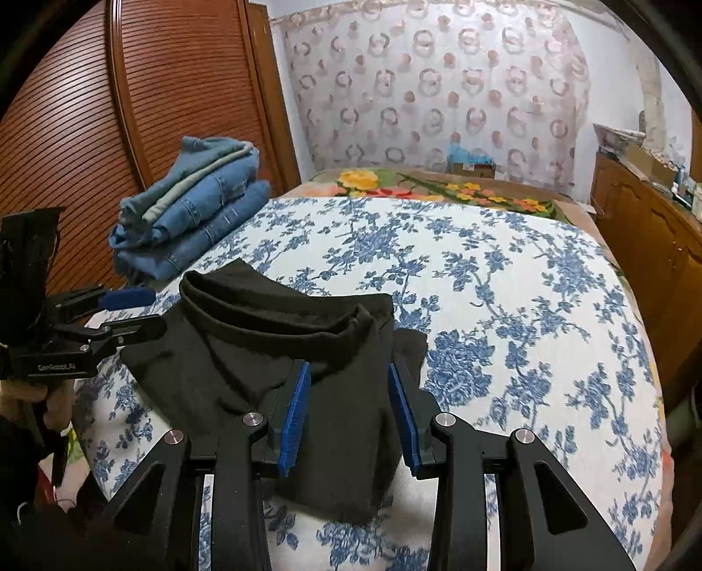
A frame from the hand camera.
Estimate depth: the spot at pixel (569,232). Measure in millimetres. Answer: Its depth is about 288 mm.
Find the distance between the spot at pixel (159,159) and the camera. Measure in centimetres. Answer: Looks like 66 cm.
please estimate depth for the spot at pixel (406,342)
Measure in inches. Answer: It's roughly 7 in from the lens.
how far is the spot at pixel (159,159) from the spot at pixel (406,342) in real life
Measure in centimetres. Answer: 95 cm
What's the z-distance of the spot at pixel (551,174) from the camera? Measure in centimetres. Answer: Roughly 132 cm from the viewpoint.
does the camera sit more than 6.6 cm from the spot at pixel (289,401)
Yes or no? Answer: Yes.
